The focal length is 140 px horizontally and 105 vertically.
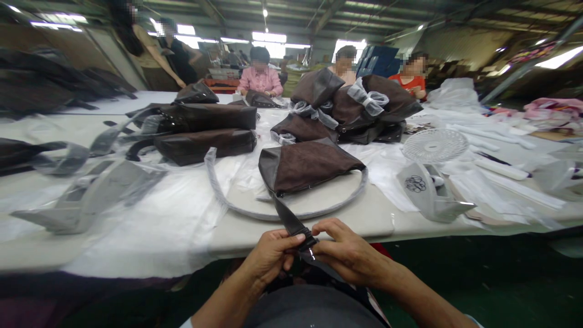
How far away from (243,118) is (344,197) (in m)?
0.54

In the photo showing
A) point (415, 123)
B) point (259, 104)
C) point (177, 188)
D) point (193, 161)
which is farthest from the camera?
point (259, 104)

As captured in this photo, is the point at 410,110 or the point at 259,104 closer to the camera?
the point at 410,110

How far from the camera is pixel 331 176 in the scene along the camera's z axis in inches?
17.62

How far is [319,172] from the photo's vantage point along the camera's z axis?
1.378 ft

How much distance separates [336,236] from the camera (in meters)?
0.23

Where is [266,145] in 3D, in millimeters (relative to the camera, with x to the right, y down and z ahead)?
(-121, -108, 658)

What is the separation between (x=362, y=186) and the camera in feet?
1.41

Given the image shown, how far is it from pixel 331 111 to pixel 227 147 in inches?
20.26

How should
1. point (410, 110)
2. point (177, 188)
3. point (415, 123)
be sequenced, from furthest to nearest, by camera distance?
point (415, 123)
point (410, 110)
point (177, 188)

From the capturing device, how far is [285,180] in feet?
1.25

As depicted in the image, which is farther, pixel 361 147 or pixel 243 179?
pixel 361 147

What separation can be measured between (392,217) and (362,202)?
8.5cm

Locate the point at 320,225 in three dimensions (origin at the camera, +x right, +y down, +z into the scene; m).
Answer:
(0.049, 0.146, 0.251)

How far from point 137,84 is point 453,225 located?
9.716 ft

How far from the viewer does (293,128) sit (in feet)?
2.17

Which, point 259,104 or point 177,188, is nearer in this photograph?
point 177,188

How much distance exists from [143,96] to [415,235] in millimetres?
1960

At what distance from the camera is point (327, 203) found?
41.5cm

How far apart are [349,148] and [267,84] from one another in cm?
137.7

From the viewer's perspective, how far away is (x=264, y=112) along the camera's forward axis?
1.04m

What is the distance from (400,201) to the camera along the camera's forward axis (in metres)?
0.43

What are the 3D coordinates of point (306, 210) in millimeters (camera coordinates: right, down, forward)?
(39, 171, 387)
